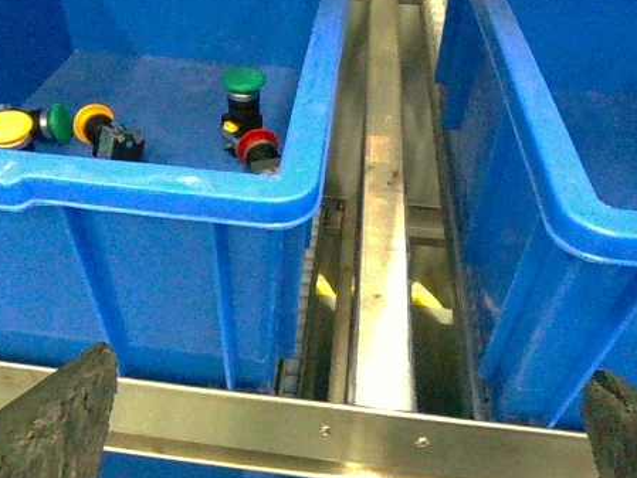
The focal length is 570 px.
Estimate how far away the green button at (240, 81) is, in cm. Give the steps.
Actual span ≈ 4.0 cm
Opposite edges: (223, 81), (266, 81)
Apparent span = 266 − 223 = 43 px
Distance from the camera = focal length × actual span / apparent span = 570 × 4.0 / 43 = 53.0 cm
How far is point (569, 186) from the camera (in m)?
0.235
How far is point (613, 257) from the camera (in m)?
0.217
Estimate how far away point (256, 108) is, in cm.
54.3
